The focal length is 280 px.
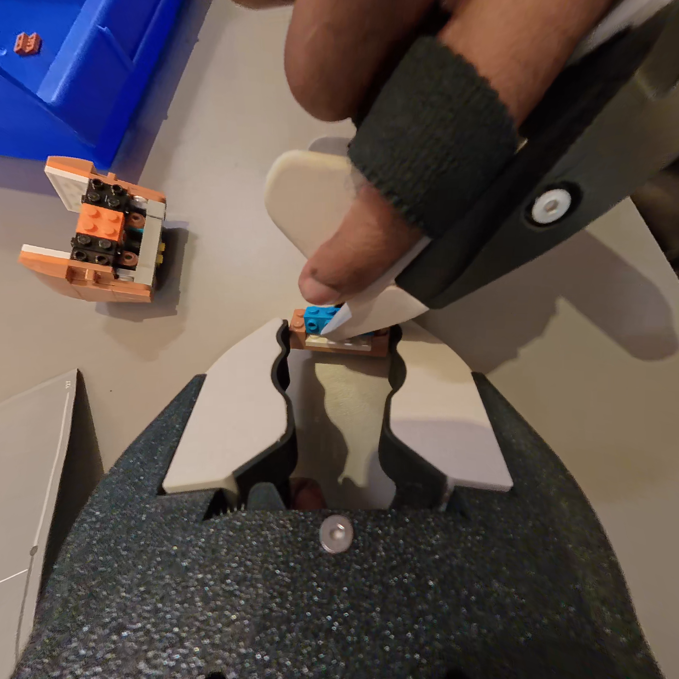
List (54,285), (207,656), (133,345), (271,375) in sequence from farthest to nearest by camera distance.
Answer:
(133,345), (54,285), (271,375), (207,656)

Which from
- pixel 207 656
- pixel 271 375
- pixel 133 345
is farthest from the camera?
pixel 133 345

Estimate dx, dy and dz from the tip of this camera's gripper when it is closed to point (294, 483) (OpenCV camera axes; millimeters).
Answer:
(-23, 83, 3)

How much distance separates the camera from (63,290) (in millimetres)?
148

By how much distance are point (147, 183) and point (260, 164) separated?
0.080 m

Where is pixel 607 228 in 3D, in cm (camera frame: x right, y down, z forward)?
(15.9, -6.6, 16.9)

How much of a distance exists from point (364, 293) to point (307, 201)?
0.104 ft

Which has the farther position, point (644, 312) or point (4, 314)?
point (4, 314)

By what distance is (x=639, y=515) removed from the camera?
135 mm

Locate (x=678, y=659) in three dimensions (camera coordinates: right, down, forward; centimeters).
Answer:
(14.6, 13.7, 12.2)

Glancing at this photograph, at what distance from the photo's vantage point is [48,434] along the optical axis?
14.8cm

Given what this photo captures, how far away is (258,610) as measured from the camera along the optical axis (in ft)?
0.136

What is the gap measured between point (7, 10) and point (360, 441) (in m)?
0.452

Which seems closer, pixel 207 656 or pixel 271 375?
pixel 207 656

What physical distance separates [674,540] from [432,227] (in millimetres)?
193

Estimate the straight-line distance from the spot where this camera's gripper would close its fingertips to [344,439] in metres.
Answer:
0.063

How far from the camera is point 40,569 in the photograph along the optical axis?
11.3 centimetres

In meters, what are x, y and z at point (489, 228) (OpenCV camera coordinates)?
(0.032, -0.024, 0.061)

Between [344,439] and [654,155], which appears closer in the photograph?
[654,155]

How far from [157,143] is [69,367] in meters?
0.164

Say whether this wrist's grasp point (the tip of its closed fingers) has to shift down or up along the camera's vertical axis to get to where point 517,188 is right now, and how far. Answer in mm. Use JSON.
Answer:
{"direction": "up", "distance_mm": 20}

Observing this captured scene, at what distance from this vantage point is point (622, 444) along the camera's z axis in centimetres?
14.3

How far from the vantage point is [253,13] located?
0.228 metres

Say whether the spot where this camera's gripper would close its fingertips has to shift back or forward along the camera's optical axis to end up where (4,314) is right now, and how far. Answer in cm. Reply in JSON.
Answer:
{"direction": "forward", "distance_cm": 3.6}

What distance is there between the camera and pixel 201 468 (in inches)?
2.53

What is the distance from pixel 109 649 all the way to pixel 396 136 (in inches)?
3.56

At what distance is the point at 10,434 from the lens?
6.06 inches
